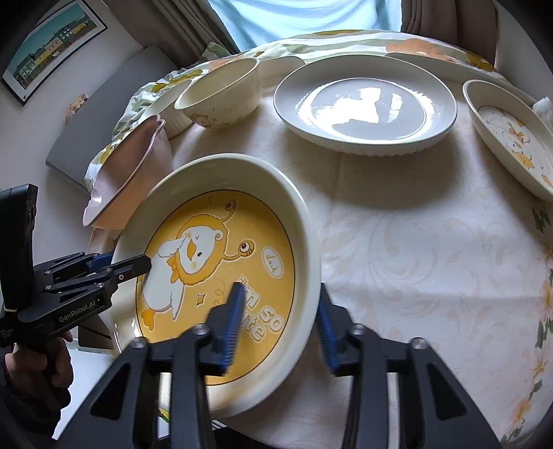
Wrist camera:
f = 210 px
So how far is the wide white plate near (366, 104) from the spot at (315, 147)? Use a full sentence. The spot at (315, 147) lies at a distance from the wide white plate near (366, 104) of about 0.085 m.
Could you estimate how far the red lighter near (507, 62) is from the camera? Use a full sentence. I can't tell, because I don't see any red lighter.
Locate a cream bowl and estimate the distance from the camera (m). (221, 93), 0.171 m
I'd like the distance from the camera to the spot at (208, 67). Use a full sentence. The photo places the spot at (208, 67) at a depth of 0.857 m.
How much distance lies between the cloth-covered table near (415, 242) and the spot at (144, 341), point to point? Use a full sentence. A straight line from the cloth-covered table near (415, 242) to the spot at (144, 341) would be 0.156 m long.
